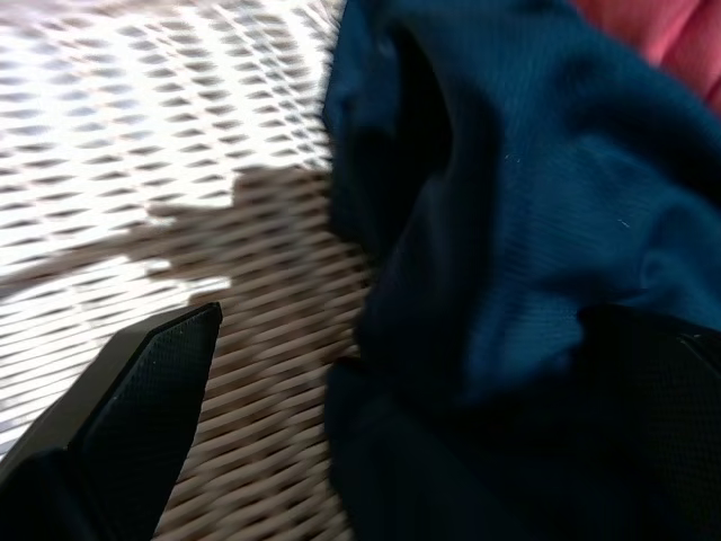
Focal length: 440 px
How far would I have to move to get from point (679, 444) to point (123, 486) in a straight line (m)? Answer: 0.10
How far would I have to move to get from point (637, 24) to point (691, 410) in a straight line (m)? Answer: 0.13
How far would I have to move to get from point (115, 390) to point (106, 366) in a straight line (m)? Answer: 0.01
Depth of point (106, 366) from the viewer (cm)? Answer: 7
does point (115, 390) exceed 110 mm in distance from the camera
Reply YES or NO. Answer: NO.
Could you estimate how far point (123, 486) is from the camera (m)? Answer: 0.07
